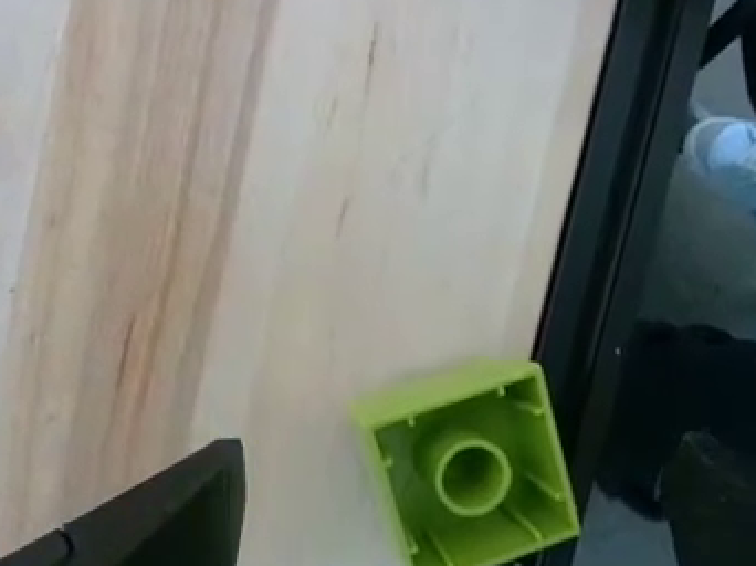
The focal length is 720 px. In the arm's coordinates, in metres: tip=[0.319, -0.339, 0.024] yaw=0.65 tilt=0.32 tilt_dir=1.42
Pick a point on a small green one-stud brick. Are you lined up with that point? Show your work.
Small green one-stud brick: at (463, 452)
Where the gripper would land: (427, 439)
Gap right in the image ≈ 0.008 m
Gap up in the image ≈ -0.003 m
Image right, in the arm's axes = (cos(yaw), sin(yaw)) = (cos(0.65), sin(0.65)) = (0.796, 0.605)
Image up, in the arm's axes = (-sin(yaw), cos(yaw)) = (-0.605, 0.796)
Move = gap right × image right + gap up × image up = 0.008 × (0.796, 0.605) + (-0.003) × (-0.605, 0.796) = (0.008, 0.002) m
New position = tip + move = (0.319, -0.339) + (0.008, 0.002) = (0.327, -0.337) m
Distance to move = √(0.008² + 0.002²) = 0.008 m
Lined up (within 0.02 m)? 0.008 < 0.02, so yes
